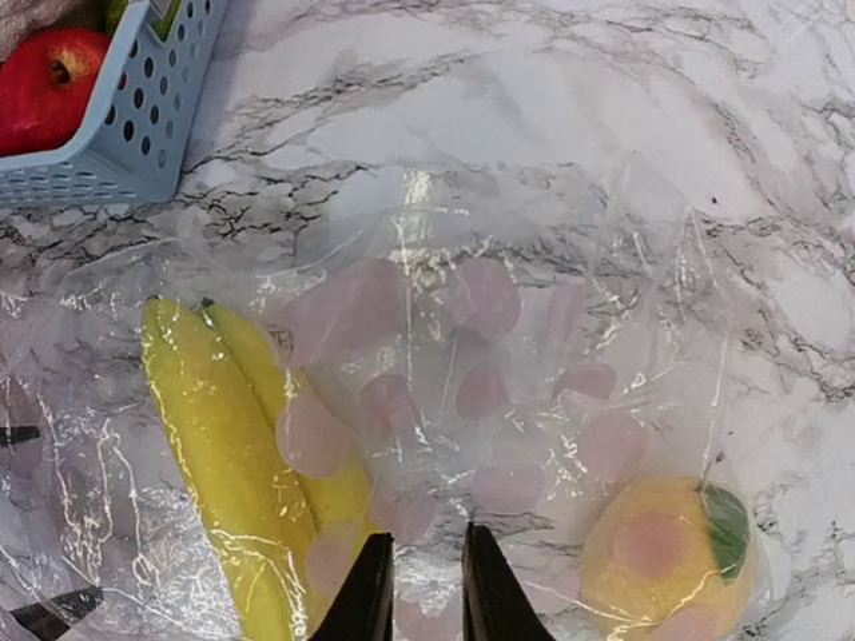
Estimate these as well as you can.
Question: how should the end effector move to reach the basket at [123, 156], relative to itself
a) left by 11 centimeters, down by 8 centimeters and forward by 10 centimeters b) right by 11 centimeters, down by 8 centimeters and forward by 10 centimeters c) left by 11 centimeters, up by 8 centimeters and forward by 10 centimeters d) right by 11 centimeters, up by 8 centimeters and forward by 10 centimeters
Answer: c) left by 11 centimeters, up by 8 centimeters and forward by 10 centimeters

Question: how should the end effector move to reach the apple at [48, 76], relative to itself
a) right by 16 centimeters, up by 12 centimeters and forward by 11 centimeters b) right by 16 centimeters, down by 12 centimeters and forward by 11 centimeters c) left by 16 centimeters, up by 12 centimeters and forward by 11 centimeters d) left by 16 centimeters, down by 12 centimeters and forward by 11 centimeters
Answer: c) left by 16 centimeters, up by 12 centimeters and forward by 11 centimeters

Question: How far is the green leaf at [726, 510] displaced sideways from the gripper fingers?
a) right by 11 centimeters b) left by 11 centimeters
Answer: a) right by 11 centimeters

Question: How far past the fingertips, in the pointing direction, is the green leaf at [726, 510]?
a) 2 centimeters b) 1 centimeter
Answer: a) 2 centimeters

